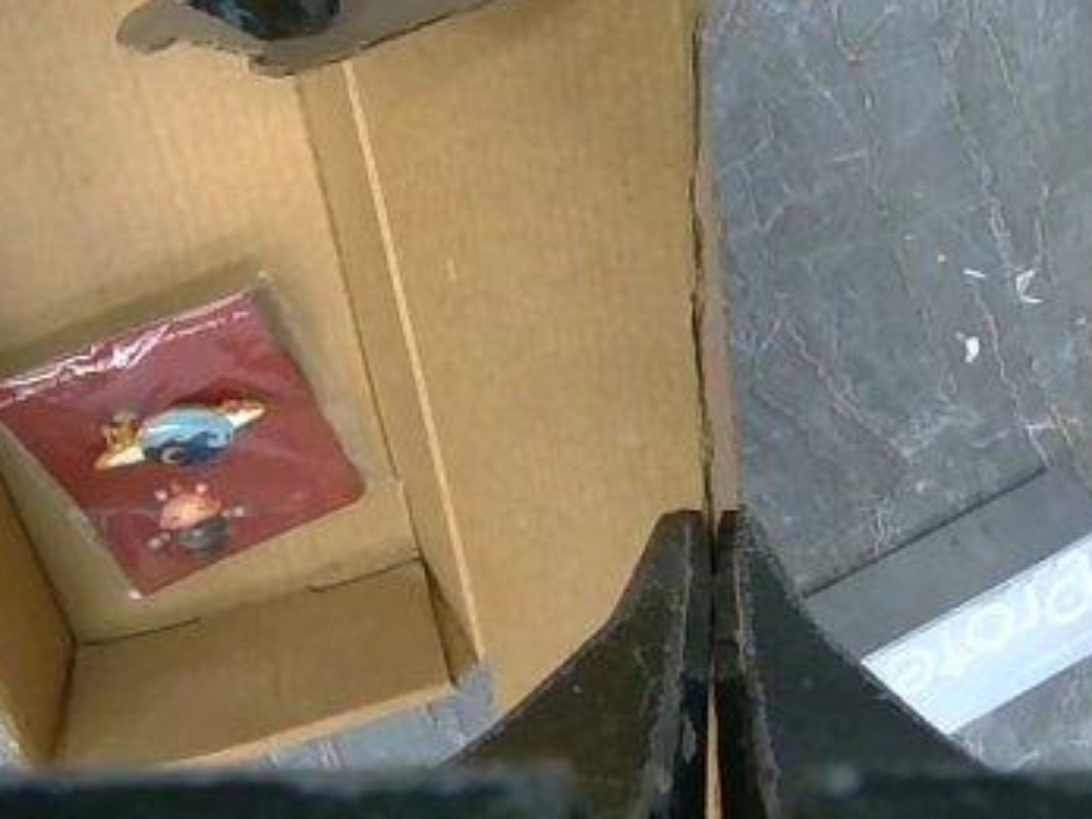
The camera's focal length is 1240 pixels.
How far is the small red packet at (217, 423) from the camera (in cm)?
27.4
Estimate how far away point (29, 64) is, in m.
0.25
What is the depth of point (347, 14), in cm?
15.2
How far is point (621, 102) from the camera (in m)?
0.15
